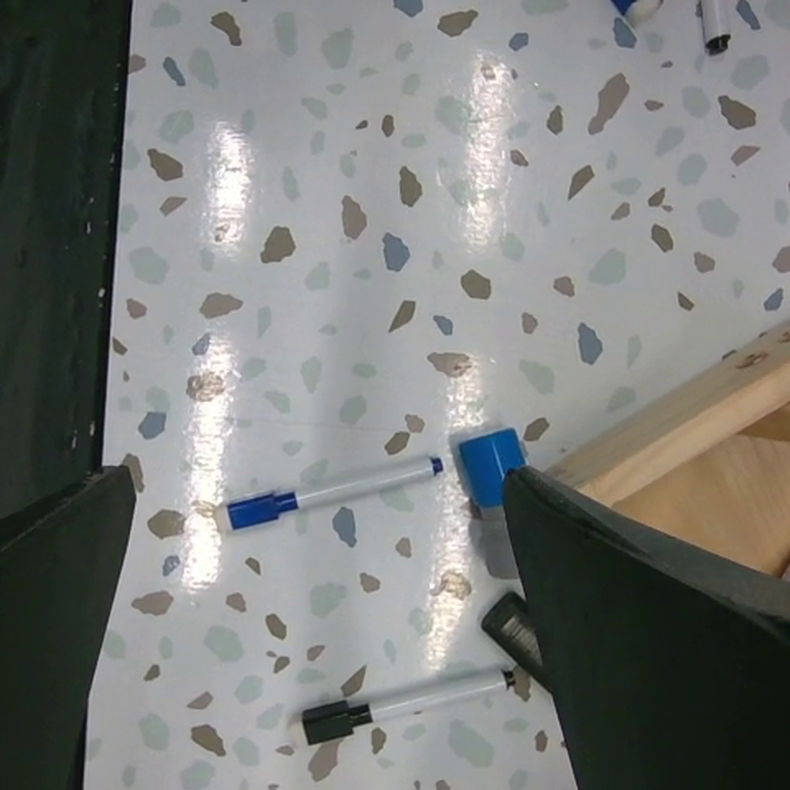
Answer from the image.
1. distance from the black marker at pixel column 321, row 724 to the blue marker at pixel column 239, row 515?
around 4.3 in
